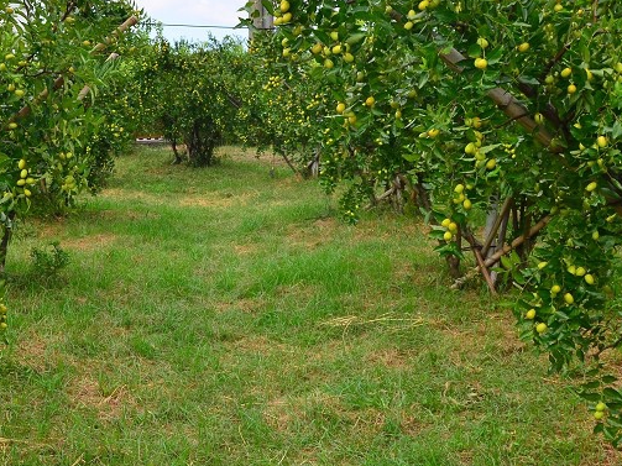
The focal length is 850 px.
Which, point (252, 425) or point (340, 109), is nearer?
point (340, 109)

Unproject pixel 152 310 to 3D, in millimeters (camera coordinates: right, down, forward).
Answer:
(-968, 477, 5144)

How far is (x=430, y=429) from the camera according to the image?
3517 millimetres

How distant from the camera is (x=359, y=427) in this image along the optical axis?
356 centimetres

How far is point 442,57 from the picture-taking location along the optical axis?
217cm

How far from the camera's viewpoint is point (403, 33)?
7.40 feet

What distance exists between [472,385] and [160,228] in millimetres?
4554

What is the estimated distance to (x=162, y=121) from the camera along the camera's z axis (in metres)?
13.8

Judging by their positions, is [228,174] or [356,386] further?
[228,174]

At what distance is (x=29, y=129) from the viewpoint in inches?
127

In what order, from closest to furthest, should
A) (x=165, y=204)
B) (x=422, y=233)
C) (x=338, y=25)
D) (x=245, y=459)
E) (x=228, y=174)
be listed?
(x=338, y=25) < (x=245, y=459) < (x=422, y=233) < (x=165, y=204) < (x=228, y=174)

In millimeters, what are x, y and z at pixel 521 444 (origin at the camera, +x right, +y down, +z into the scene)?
(785, 800, 3372)

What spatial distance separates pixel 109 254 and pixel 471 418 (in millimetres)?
3830

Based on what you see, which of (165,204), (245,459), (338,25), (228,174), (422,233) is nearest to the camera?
(338,25)

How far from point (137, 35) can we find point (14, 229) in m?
2.12

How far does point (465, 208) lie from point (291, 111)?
736 centimetres

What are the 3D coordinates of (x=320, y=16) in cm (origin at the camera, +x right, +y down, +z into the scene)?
(2, -60, 235)

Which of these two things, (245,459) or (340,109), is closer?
(340,109)

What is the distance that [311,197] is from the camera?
10.1 m

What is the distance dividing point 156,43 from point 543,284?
12.0 m

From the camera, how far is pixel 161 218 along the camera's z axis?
338 inches

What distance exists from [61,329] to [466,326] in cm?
227

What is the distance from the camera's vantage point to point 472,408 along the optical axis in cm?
375
